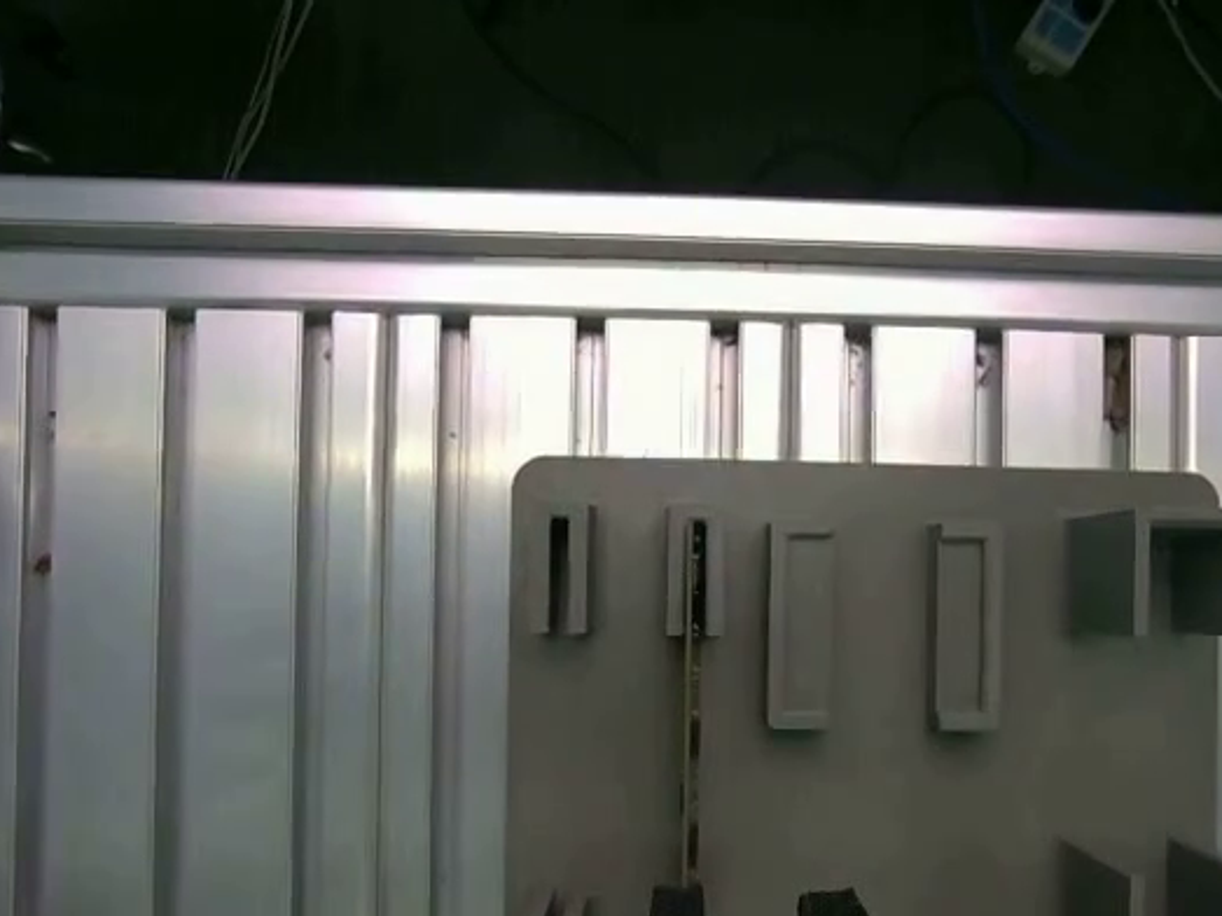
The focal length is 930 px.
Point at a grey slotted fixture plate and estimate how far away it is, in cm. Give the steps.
Location: (928, 746)
Endpoints: (510, 787), (1214, 792)
Size in pixels = √((1214 − 510)² + (792 − 787)²) = 704 px
Physical size ≈ 20.5 cm
Depth = focal length × physical size / size in pixels = 930 × 20.5 / 704 = 27.1 cm
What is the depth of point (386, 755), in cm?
27.0
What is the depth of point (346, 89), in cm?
108.9
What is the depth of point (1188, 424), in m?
0.279
